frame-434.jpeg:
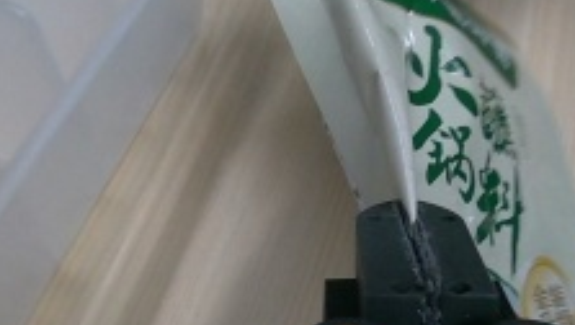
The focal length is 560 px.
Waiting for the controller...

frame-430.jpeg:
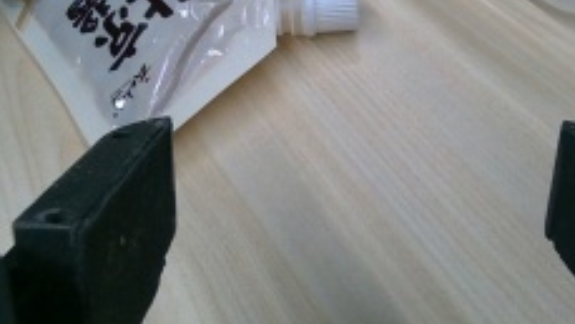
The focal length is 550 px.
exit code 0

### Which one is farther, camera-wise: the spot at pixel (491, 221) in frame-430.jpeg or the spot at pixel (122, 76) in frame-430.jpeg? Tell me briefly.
Probably the spot at pixel (122, 76) in frame-430.jpeg.

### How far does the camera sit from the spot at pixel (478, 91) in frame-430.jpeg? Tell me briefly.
It's roughly 16.6 cm from the lens.

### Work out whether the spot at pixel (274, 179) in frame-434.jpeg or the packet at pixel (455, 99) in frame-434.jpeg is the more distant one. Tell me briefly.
The spot at pixel (274, 179) in frame-434.jpeg is the more distant one.

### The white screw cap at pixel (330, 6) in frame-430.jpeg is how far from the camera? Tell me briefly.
The depth is 18.2 cm.

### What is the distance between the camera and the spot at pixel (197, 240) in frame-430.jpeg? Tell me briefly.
I'd estimate 15.8 cm.

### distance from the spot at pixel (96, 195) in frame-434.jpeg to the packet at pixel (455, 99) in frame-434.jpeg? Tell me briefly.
Somewhere around 9.9 cm.

